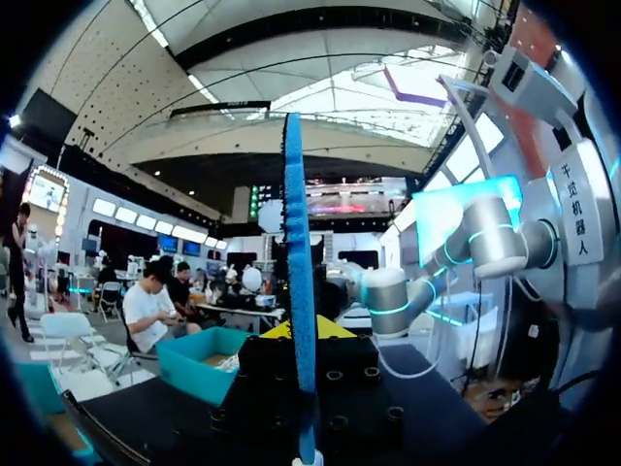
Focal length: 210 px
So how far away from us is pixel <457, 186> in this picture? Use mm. 1337
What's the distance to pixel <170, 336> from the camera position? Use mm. 1251
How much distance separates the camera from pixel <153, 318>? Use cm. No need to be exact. 114
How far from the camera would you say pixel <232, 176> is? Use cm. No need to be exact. 682
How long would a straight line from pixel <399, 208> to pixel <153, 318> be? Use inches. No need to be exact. 279
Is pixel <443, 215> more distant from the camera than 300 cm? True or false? False
